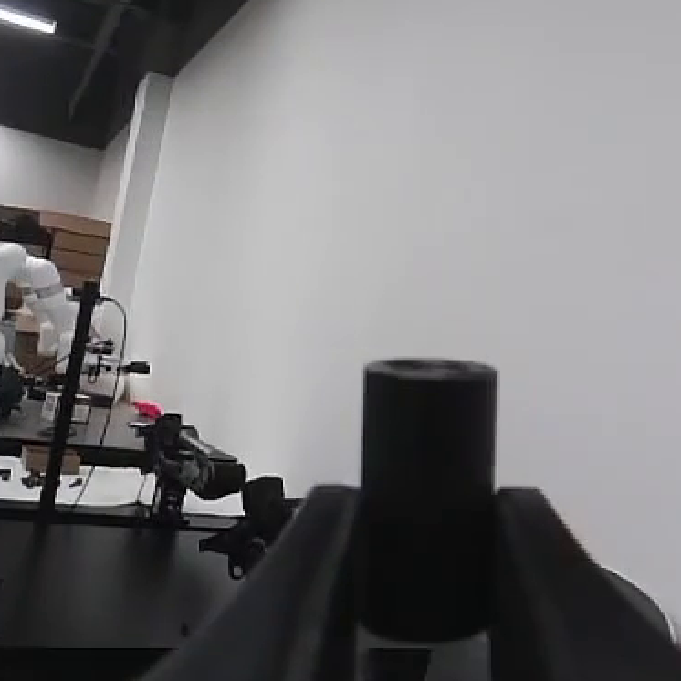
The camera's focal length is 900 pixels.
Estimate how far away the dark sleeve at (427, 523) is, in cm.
11.2
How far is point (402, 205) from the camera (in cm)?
205.0
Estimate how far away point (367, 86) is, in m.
2.391
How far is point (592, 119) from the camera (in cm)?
148.2
